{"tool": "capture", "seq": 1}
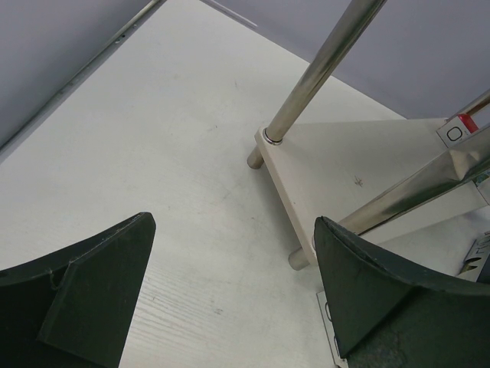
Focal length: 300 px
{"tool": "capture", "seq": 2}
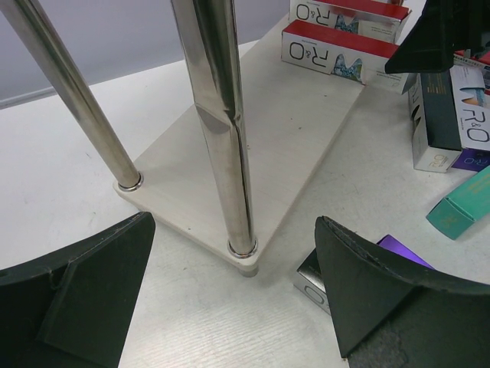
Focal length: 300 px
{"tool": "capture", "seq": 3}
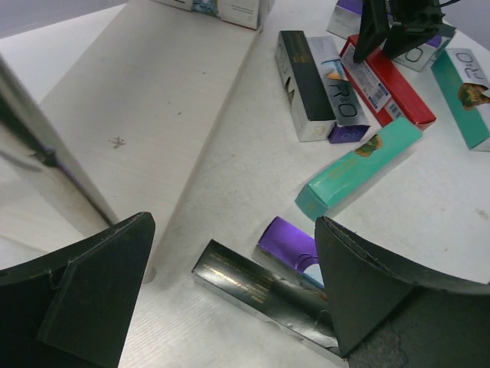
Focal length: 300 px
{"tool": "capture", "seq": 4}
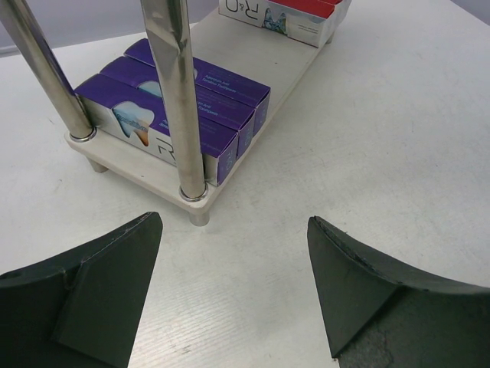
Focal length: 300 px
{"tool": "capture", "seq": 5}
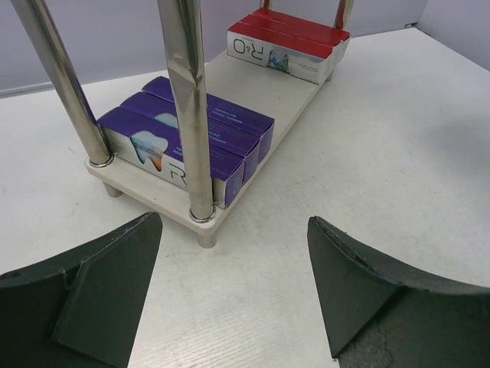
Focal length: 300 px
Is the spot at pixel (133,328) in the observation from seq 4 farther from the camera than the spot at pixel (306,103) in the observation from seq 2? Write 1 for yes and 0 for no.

0

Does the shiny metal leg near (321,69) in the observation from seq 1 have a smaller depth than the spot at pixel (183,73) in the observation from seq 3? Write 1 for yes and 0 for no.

1

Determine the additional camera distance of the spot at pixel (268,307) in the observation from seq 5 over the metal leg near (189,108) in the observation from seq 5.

Approx. 120 mm

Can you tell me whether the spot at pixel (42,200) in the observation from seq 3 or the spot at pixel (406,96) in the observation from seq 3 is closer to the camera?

The spot at pixel (42,200) in the observation from seq 3

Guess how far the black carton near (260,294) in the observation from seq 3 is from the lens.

Approx. 284 mm

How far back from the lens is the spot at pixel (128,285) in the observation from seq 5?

Approx. 107 mm

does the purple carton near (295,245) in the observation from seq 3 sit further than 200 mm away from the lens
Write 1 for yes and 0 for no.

1

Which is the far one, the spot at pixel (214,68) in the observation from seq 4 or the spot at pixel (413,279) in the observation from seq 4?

The spot at pixel (214,68) in the observation from seq 4

